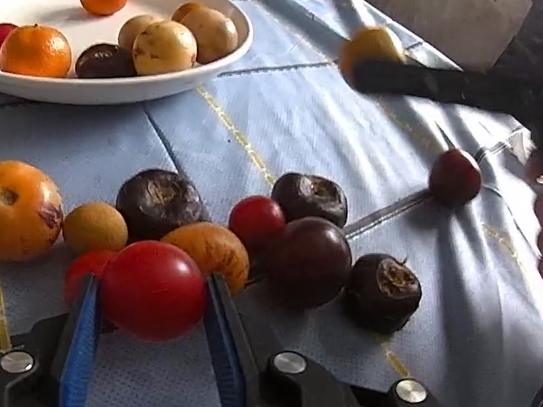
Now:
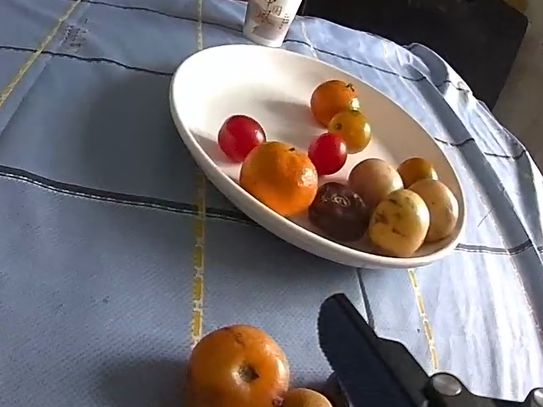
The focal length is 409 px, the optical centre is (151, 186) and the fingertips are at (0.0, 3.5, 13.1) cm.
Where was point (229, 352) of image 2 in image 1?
out of view
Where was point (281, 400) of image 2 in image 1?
[54, 215]
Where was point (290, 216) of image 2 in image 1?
[47, 77]
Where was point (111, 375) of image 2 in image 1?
out of view
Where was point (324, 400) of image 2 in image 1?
[104, 205]
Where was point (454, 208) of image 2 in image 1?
[229, 26]
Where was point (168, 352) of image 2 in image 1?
out of view
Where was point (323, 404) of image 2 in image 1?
[101, 207]
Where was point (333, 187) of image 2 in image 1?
[94, 48]
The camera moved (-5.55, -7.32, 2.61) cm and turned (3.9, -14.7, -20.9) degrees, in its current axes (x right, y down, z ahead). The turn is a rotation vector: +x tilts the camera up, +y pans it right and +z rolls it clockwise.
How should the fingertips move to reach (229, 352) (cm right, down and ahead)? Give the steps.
Same point in image 1: out of view, so can't triangulate
Estimated depth ≈ 15.1 cm
Right of the camera ≈ 3.1 cm
Down from the camera ≈ 6.6 cm
From the fingertips = (right, down, depth) - fingertips = (3.1, 6.6, 15.1) - (0.0, 3.5, 13.1) = (3.1, 3.1, 2.0) cm
Between the fingers? no
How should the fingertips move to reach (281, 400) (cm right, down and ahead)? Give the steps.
Same point in image 1: (54, 215)
Lens distortion: too large to triangulate
Estimated depth ≈ 14.6 cm
Right of the camera ≈ 5.4 cm
Down from the camera ≈ 8.9 cm
From the fingertips = (right, down, depth) - fingertips = (5.4, 8.9, 14.6) - (0.0, 3.5, 13.1) = (5.4, 5.4, 1.5) cm
Between the fingers? no
